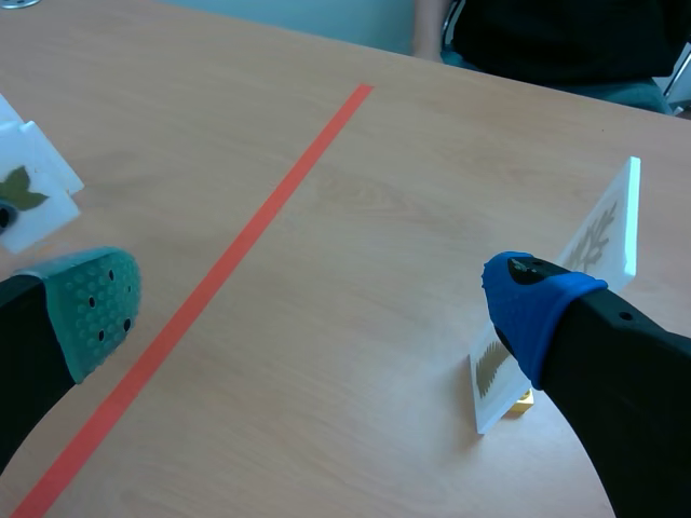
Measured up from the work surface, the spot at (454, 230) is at 0.000 m.
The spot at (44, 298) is 0.262 m above the work surface.
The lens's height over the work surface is 0.335 m.
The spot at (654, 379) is 0.272 m above the work surface.
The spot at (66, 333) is 0.253 m above the work surface.
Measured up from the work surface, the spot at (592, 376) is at 0.259 m.
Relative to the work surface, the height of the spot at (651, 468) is 0.263 m.
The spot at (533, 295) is 0.254 m above the work surface.
